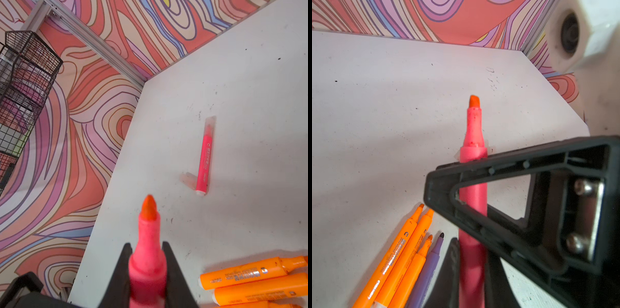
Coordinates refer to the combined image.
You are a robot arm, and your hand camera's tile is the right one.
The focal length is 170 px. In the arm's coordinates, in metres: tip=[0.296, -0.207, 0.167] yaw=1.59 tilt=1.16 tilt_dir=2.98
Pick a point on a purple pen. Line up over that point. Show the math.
Purple pen: at (427, 274)
Spot straight below the gripper: (468, 250)
Error right in the image ≈ 0.007 m, ignoring height (the point only appears left of the landing spot because of the viewpoint)
Error up in the image ≈ -0.001 m
Image right, in the arm's axes = (cos(yaw), sin(yaw)) = (cos(1.59), sin(1.59)) = (-0.019, 1.000)
Image up, in the arm's axes = (-sin(yaw), cos(yaw)) = (-1.000, -0.019)
Move = error right * image right + error up * image up = 0.007 * (-0.019, 1.000) + (-0.001) * (-1.000, -0.019) = (0.001, 0.007) m
Target = tip + move = (0.296, -0.207) + (0.001, 0.007) = (0.297, -0.200) m
Distance to move = sqrt(0.001^2 + 0.007^2) = 0.007 m
Lined up to begin with (within 0.02 m)? 0.007 < 0.02, so yes
